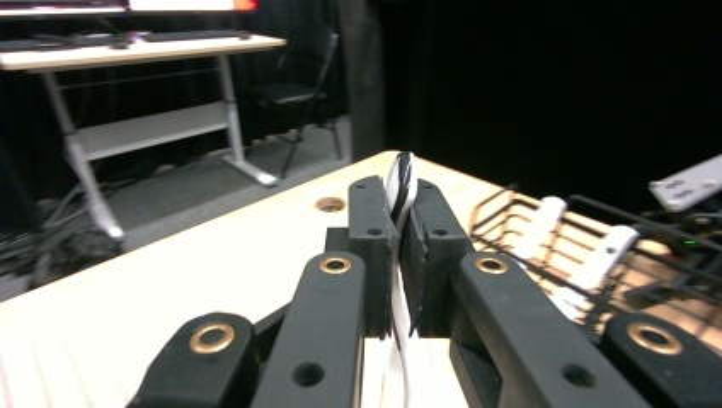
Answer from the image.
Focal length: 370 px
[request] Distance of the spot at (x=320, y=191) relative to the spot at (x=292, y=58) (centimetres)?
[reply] 207.2 cm
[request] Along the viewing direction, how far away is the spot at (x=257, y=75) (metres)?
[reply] 2.329 m
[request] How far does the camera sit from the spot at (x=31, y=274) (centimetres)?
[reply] 139.2 cm
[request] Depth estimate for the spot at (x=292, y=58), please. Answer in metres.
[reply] 2.425 m
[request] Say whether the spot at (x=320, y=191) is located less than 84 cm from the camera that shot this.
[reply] yes
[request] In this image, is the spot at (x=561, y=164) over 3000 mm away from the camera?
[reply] no
